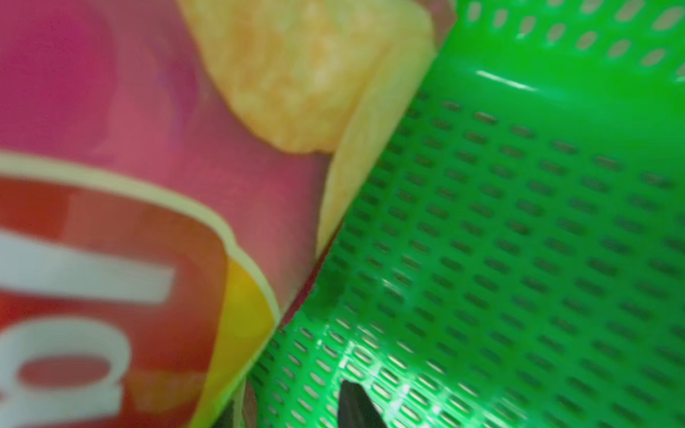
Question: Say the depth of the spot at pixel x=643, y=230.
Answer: Roughly 4.6 in

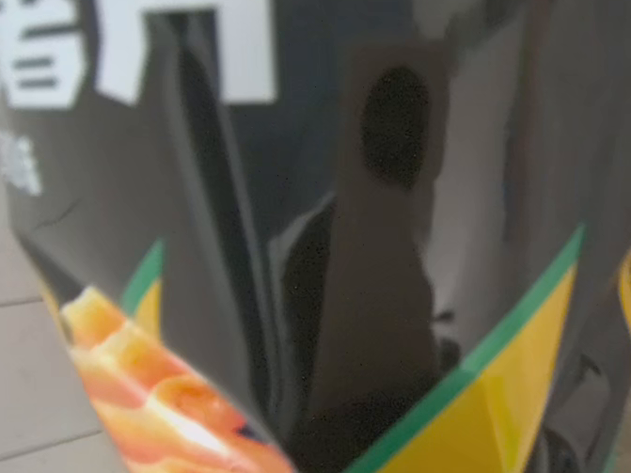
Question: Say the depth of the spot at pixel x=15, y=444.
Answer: Roughly 6.7 in

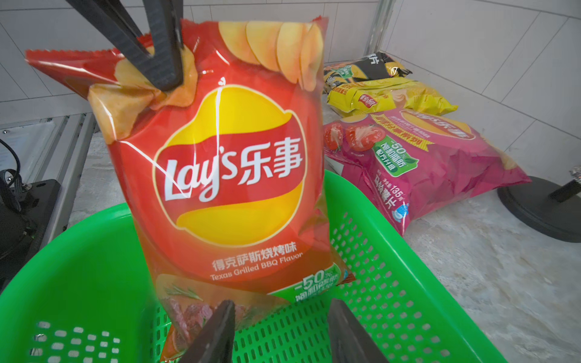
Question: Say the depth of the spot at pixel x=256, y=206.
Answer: Roughly 4.7 in

